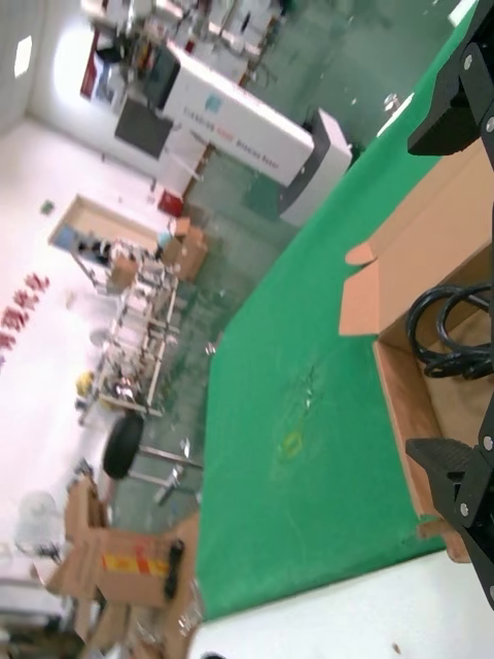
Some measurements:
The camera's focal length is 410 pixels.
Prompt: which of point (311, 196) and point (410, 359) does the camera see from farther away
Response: point (311, 196)

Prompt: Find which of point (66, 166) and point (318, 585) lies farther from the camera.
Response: point (66, 166)

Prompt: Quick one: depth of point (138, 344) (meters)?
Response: 5.16 m

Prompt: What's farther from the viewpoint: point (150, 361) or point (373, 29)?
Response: point (150, 361)

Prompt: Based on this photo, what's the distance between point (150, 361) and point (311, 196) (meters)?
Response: 3.43 m

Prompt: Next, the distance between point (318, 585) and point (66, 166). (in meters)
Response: 7.21 m

